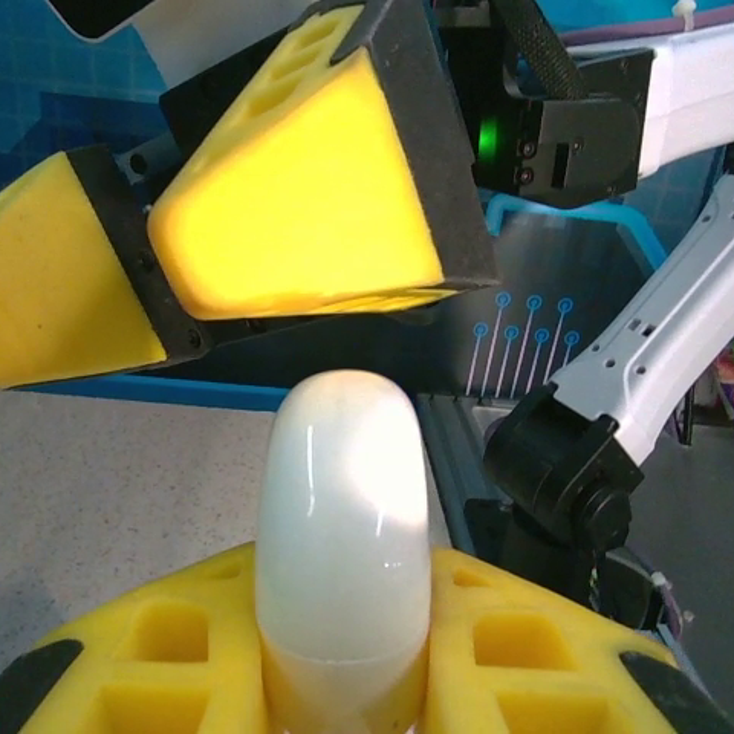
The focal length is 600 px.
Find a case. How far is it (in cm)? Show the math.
Pixel: (341, 535)
Endpoints: (256, 552), (430, 552)
Apparent span = 430 - 256 = 174 px
True span ≈ 2.0 cm
Distance = focal length · true span / apparent span = 600 · 2.0 / 174 = 6.9 cm
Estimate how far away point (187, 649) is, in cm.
7.1
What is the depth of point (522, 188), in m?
0.22
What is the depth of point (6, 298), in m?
0.12
